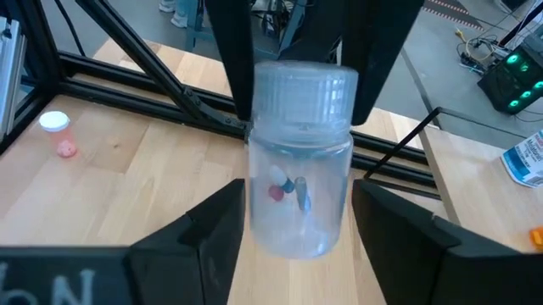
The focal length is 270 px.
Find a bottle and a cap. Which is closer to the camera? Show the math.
Bottle: at (300, 139), depth ≈ 7.6 cm
Cap: at (53, 119), depth ≈ 31.5 cm
Compare the depths: 7.6 < 31.5
Answer: bottle
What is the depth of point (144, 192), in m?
0.36
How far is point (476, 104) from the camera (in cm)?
242.2
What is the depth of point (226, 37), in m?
0.07
